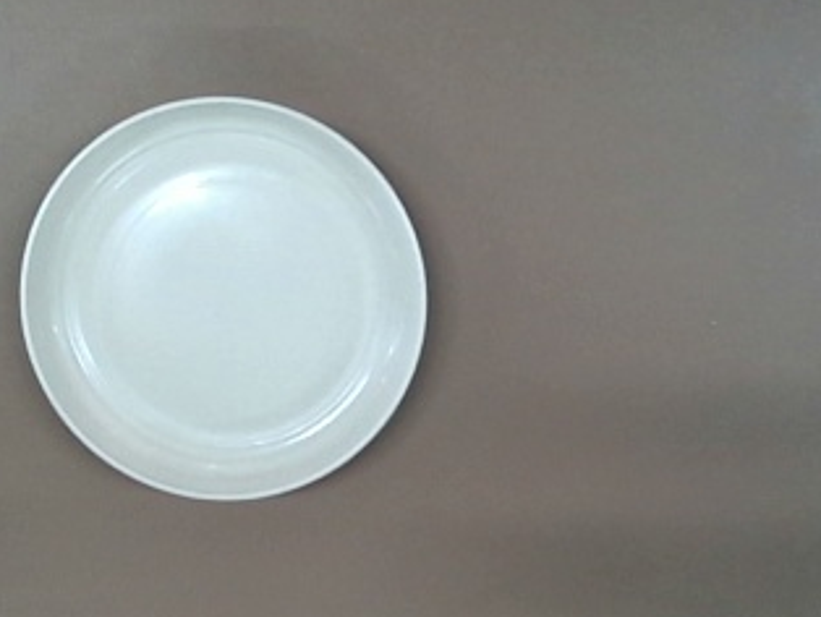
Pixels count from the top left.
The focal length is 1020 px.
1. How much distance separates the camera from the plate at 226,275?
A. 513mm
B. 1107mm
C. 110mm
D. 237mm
A
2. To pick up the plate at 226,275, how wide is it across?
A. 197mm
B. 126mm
A
